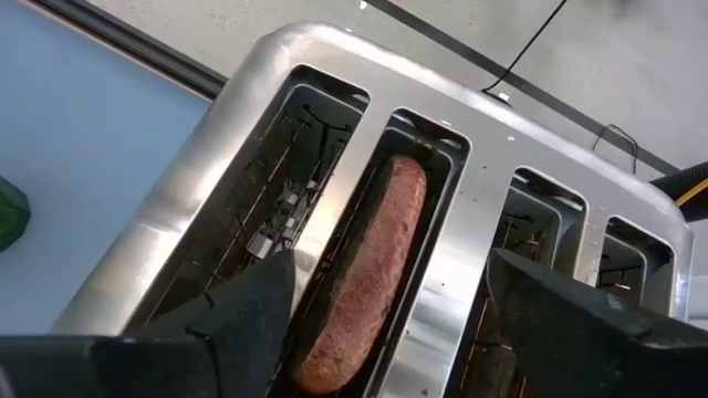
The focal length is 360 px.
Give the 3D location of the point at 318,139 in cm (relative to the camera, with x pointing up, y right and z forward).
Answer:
(2.8, -1.7, 16.3)

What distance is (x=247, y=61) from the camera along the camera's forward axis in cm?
15.4

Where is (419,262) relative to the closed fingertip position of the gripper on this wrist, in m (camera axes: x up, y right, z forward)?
(-0.005, 0.014, 0.027)

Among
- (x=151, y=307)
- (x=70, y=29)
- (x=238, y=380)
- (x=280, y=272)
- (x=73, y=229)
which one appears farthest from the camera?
(x=70, y=29)

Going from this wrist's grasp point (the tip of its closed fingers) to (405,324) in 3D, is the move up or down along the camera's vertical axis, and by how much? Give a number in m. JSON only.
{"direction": "down", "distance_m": 0.025}

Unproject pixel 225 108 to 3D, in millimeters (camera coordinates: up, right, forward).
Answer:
(37, -52, 143)

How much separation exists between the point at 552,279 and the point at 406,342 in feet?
0.197

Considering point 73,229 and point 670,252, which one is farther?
point 73,229

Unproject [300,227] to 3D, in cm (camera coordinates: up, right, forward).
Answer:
(-1.0, -2.0, 13.3)

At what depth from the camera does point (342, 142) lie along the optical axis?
161 mm

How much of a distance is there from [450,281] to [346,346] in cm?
4.5

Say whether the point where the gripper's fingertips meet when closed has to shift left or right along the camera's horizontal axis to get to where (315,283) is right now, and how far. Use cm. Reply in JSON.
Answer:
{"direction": "left", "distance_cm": 2.5}

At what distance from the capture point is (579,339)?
0.068 metres

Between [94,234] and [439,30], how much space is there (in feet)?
4.594

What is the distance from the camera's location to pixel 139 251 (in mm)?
122

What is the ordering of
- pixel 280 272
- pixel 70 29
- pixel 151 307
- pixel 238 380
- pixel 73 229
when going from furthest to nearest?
pixel 70 29 > pixel 73 229 > pixel 151 307 > pixel 280 272 > pixel 238 380

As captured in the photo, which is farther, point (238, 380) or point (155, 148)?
point (155, 148)

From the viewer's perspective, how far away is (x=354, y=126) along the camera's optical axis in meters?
0.156

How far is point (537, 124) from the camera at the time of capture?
16.7 centimetres

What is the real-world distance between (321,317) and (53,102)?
0.335m

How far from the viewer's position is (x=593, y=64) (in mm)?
1502

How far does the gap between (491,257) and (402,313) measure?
1.65 inches

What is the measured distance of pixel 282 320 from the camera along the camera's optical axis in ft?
0.301

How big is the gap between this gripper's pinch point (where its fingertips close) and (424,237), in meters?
0.037

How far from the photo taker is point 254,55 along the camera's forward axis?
0.155 m

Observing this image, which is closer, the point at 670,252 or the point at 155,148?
the point at 670,252
